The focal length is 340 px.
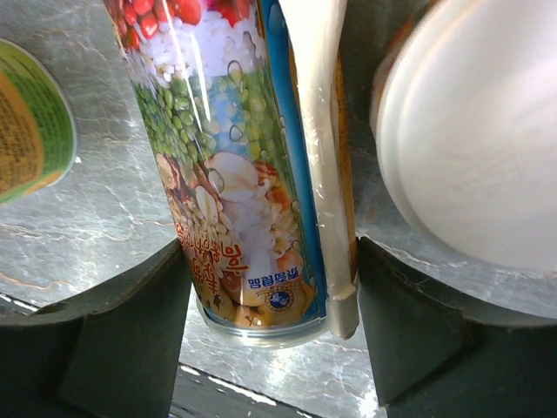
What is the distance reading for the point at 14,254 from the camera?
8.48 inches

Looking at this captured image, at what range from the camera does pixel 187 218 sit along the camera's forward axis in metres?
0.110

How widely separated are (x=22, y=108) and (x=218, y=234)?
0.347 feet

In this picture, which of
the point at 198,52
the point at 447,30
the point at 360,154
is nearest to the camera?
the point at 447,30

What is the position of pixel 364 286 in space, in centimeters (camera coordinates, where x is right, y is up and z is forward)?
(3.4, -3.0, 13.4)

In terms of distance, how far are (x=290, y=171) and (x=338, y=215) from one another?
0.020 m

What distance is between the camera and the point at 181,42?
84 millimetres

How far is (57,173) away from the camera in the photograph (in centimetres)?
17.0

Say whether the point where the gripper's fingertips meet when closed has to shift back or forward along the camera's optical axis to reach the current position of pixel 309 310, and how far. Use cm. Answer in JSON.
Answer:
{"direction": "back", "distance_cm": 3.2}

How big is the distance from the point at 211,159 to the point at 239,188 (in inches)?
0.45

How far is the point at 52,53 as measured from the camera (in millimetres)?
153

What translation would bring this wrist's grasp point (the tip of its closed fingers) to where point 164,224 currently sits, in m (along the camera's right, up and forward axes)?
(-0.059, 0.009, 0.032)

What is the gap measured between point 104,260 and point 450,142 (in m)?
0.198

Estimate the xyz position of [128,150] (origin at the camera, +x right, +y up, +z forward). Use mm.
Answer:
(-74, 29, 167)

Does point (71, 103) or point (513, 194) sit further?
point (71, 103)

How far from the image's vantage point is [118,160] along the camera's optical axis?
170mm

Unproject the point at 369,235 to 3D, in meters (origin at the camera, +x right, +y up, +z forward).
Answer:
(0.043, -0.012, 0.161)

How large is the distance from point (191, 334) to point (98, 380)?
0.153 metres

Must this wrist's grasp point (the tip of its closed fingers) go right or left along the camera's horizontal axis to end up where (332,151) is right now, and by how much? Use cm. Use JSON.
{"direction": "right", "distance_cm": 1.7}

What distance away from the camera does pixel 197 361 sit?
0.739 feet

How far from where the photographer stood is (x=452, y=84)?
6.3 centimetres

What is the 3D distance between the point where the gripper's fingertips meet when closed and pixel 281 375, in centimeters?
11.0

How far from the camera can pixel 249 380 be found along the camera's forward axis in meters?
0.224

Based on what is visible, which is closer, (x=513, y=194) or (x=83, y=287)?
(x=513, y=194)

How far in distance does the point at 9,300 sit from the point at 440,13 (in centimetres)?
29.7

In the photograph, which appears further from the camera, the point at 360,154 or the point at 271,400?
the point at 271,400

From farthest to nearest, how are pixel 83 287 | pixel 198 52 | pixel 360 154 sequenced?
pixel 83 287 > pixel 360 154 > pixel 198 52
